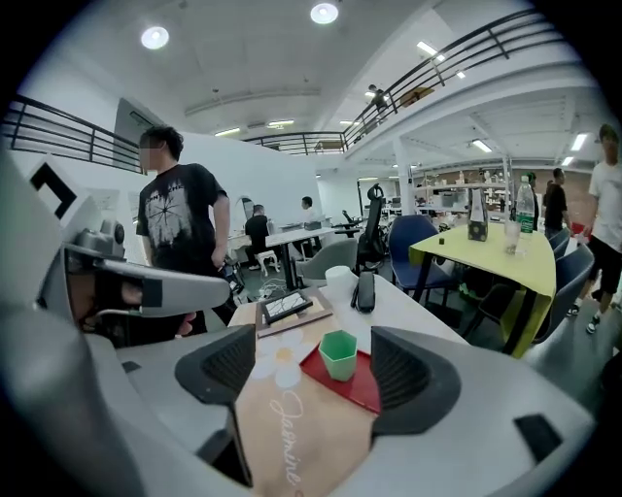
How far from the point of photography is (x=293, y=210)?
3.02 meters

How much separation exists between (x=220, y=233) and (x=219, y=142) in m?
2.56

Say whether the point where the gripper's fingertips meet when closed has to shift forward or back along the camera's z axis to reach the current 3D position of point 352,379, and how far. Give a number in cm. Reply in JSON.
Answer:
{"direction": "forward", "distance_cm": 11.9}

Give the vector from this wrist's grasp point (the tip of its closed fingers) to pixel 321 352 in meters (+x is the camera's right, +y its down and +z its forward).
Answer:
(0.024, 0.116, 0.111)

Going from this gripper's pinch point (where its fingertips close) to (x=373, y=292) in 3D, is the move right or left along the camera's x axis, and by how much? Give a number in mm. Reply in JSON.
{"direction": "right", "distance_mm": 198}

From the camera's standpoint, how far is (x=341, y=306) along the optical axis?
18.14 inches

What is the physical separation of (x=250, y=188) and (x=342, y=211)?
12.505 feet

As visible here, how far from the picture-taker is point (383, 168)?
460.0cm

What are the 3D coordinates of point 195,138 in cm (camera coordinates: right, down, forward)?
(-199.2, -197.1, 174.7)

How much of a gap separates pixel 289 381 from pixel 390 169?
621.3cm

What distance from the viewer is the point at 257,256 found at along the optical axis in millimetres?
2499

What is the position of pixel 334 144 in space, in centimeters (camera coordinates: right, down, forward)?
(83.2, -383.0, 446.2)

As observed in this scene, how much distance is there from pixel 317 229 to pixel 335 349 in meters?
1.41

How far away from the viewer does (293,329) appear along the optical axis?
39.7cm

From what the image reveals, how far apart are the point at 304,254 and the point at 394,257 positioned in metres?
1.85

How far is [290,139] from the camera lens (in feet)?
12.69

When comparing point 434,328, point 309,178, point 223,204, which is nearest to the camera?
point 434,328

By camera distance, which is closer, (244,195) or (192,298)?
(192,298)

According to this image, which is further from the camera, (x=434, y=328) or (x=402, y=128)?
(x=402, y=128)

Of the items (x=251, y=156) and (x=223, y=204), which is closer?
(x=223, y=204)

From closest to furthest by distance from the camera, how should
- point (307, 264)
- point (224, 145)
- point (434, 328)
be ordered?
point (434, 328), point (307, 264), point (224, 145)

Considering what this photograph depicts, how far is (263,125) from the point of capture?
155.96 inches

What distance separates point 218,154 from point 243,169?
0.53 meters

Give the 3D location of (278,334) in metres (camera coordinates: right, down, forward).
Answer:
(-0.095, 0.237, 0.385)

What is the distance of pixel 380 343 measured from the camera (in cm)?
6.7

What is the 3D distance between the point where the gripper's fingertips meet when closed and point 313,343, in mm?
294

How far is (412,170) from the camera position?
2.67 metres
